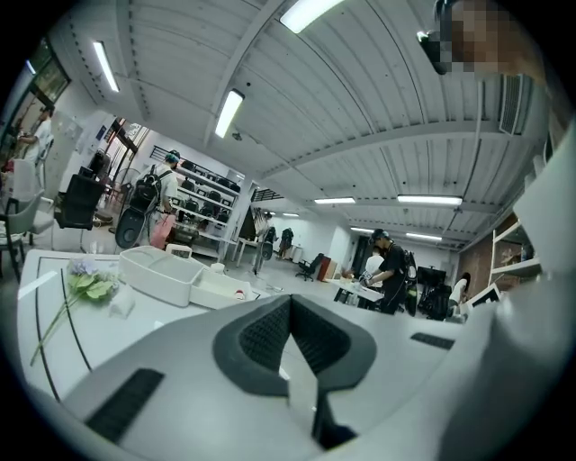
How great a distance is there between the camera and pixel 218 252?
3281 millimetres

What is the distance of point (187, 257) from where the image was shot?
2.082 ft

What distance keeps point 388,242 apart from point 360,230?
376.5cm

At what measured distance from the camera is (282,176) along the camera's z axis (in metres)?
3.814

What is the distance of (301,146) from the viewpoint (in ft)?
7.780

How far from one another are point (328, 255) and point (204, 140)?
501.7 cm

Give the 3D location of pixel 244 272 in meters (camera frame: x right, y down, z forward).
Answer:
(-1.065, 1.051, 3.107)

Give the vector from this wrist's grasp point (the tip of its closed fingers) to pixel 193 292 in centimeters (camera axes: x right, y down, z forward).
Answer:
(-28.8, 13.2, 21.9)

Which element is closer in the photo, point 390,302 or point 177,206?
point 390,302

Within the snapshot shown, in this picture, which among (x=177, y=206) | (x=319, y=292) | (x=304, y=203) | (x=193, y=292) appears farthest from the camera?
(x=304, y=203)

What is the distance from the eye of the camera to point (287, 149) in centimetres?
259.4

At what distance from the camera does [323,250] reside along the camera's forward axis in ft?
15.912

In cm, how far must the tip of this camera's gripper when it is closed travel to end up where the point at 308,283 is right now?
419.2

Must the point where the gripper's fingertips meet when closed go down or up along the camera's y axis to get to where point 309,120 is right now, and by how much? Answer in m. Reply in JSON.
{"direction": "up", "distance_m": 1.702}

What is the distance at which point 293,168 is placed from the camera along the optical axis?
291.9 cm

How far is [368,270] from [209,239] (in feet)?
13.039

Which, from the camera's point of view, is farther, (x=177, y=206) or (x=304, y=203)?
(x=304, y=203)

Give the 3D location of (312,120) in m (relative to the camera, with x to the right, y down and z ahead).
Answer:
(0.366, -1.640, 1.698)

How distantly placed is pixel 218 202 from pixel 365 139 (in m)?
3.265

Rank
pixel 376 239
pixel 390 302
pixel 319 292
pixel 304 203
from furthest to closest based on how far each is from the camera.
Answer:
pixel 304 203
pixel 319 292
pixel 376 239
pixel 390 302

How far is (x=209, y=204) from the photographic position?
3030mm

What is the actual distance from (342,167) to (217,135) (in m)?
2.901

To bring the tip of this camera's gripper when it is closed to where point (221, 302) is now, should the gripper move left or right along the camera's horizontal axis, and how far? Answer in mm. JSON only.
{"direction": "left", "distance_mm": 211}

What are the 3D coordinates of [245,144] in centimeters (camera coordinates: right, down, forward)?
(-98.5, -193.5, 272.5)

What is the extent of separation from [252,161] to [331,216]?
331.9cm

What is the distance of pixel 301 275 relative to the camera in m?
4.553
